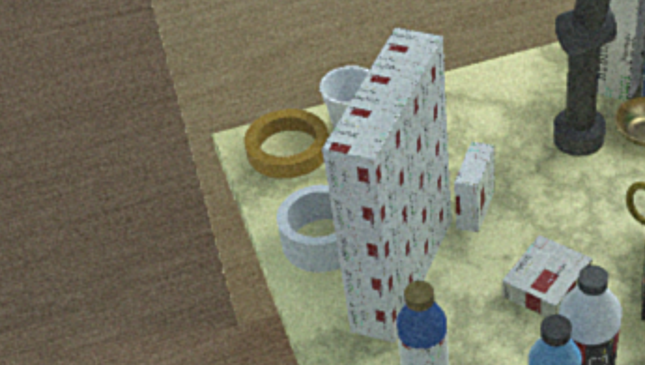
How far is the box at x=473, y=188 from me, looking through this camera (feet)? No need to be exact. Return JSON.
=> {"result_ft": 4}
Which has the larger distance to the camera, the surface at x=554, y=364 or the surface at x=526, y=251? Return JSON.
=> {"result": "surface at x=526, y=251"}
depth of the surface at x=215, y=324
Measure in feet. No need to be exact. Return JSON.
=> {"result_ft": 8}
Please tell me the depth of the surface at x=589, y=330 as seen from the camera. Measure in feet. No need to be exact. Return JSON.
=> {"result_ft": 4}
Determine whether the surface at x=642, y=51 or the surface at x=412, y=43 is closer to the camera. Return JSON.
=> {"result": "surface at x=412, y=43"}
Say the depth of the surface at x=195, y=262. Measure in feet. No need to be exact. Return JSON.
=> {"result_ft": 8}
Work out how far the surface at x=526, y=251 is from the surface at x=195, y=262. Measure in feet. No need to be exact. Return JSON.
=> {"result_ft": 4}
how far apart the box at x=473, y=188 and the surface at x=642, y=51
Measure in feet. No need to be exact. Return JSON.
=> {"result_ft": 1}
